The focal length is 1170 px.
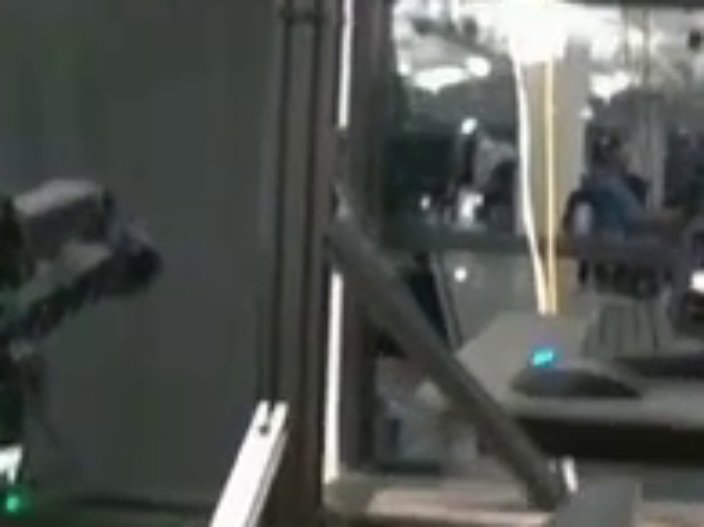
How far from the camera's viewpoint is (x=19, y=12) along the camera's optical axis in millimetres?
3163

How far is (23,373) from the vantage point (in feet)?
3.042

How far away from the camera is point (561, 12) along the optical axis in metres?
3.540

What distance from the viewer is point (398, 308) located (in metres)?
0.807

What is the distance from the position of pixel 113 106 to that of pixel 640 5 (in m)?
1.491

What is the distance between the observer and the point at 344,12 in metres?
0.819

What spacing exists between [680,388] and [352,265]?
18.19 inches

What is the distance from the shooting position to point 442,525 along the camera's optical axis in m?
0.841

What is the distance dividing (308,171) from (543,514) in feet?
0.959

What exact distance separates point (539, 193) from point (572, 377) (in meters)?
2.557

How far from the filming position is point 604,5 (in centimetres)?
349.5

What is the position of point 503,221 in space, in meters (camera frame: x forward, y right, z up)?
(3.631, 0.466, 0.131)

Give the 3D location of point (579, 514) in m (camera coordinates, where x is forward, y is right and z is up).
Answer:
(0.094, 0.018, -0.021)

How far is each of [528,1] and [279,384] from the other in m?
2.933

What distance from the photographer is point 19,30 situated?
3.160m

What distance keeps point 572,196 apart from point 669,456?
2.560 metres

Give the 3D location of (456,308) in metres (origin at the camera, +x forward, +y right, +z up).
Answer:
(3.683, 0.327, -0.138)

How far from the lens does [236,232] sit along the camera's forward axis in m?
3.582
